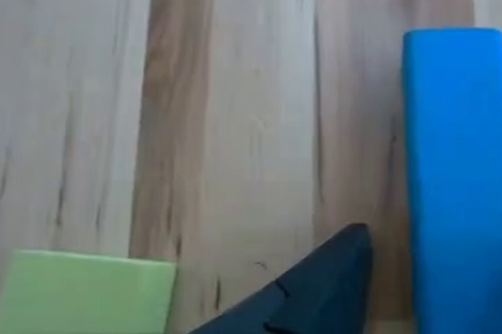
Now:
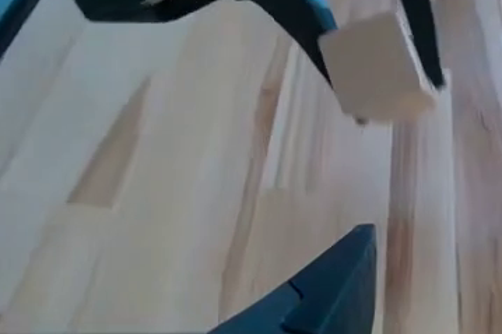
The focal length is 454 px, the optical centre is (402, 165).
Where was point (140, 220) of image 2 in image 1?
out of view
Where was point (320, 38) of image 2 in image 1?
moved
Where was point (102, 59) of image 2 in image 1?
out of view
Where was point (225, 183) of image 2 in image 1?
out of view
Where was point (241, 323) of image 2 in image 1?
on the gripper
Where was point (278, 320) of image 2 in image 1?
on the gripper
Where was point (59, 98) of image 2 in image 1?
out of view
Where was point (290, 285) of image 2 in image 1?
on the gripper
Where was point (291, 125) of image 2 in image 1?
out of view
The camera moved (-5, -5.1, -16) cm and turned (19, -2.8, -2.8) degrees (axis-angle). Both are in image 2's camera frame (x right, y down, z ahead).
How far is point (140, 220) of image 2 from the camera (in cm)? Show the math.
In image 1: out of view, so can't triangulate
Estimated depth ~ 29.0 cm
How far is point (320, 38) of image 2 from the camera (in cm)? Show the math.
In image 1: it moved, so can't triangulate
Estimated depth ~ 16.0 cm
